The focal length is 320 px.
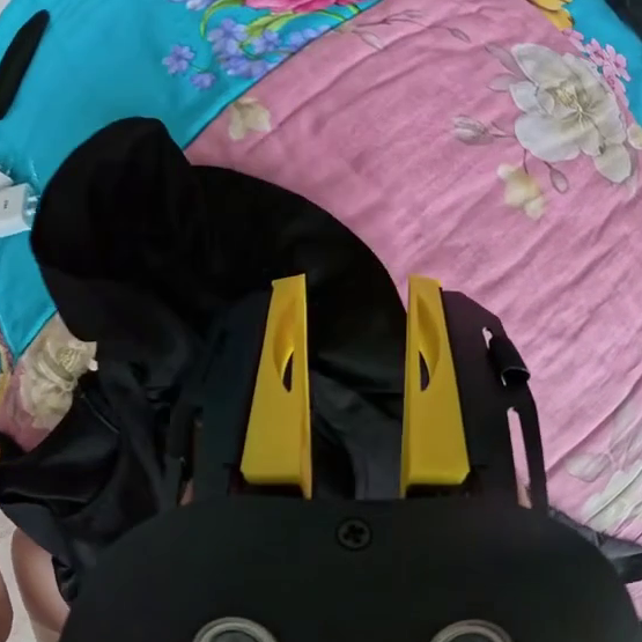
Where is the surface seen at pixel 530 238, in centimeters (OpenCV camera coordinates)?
(15.4, -5.7, 20.2)

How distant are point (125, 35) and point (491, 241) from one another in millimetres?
406

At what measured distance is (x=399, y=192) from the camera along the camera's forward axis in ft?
0.69

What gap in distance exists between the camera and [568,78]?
17.4 cm

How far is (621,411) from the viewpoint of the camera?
214 mm

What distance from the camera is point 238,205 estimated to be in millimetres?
220

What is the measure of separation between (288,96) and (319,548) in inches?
10.50

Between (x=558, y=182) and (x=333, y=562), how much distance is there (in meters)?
0.27

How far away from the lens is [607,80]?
168 millimetres

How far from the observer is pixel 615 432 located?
217 millimetres

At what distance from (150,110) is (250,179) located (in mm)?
131

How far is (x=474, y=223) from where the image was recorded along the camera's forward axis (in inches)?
8.14

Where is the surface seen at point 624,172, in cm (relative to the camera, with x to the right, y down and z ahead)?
(26.1, -12.0, 18.2)

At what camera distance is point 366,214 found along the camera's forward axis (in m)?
0.22

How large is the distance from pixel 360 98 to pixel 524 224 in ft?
0.51

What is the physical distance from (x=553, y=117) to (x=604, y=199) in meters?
0.08

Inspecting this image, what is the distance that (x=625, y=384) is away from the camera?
0.21 m

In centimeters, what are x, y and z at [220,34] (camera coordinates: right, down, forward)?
(-9.8, -24.9, 21.0)
